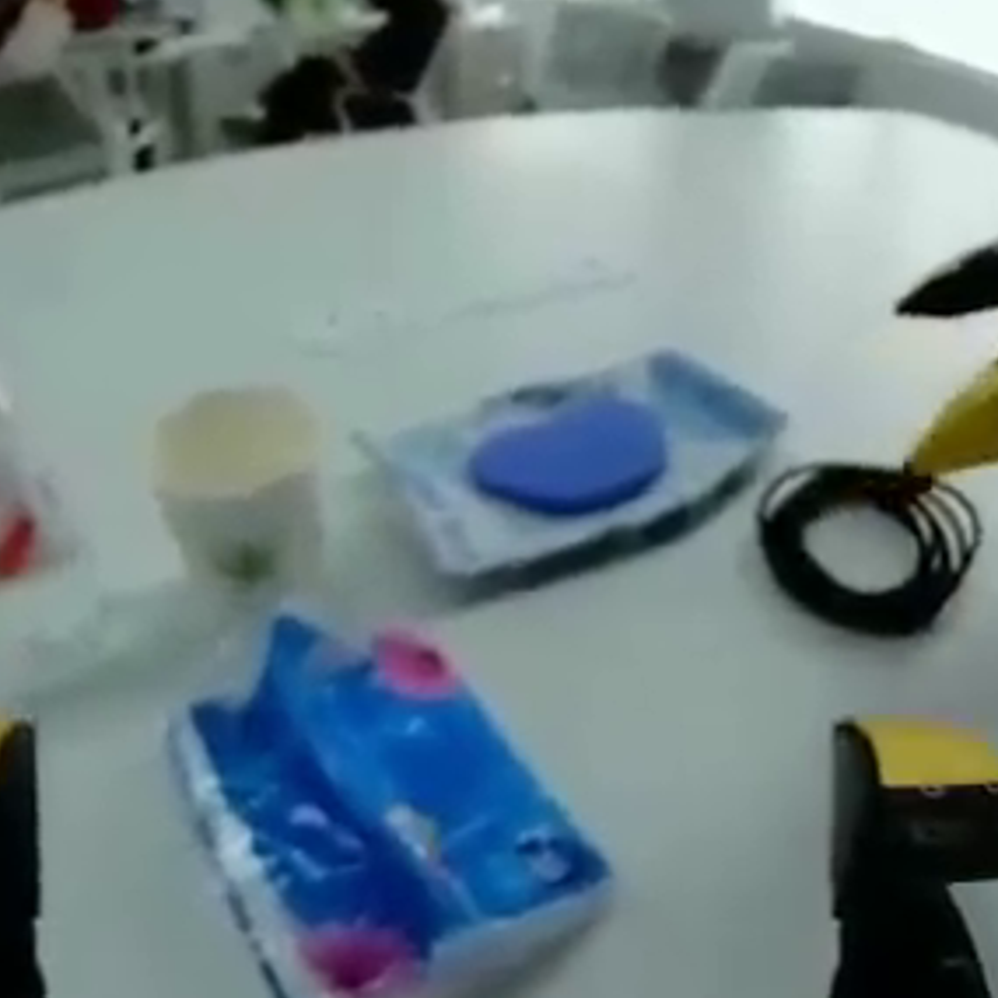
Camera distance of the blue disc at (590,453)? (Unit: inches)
14.4 inches
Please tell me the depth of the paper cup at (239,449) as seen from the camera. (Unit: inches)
10.7 inches
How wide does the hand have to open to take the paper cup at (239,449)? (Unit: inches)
2.3 inches
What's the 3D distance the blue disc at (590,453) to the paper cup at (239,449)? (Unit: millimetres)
179 millimetres
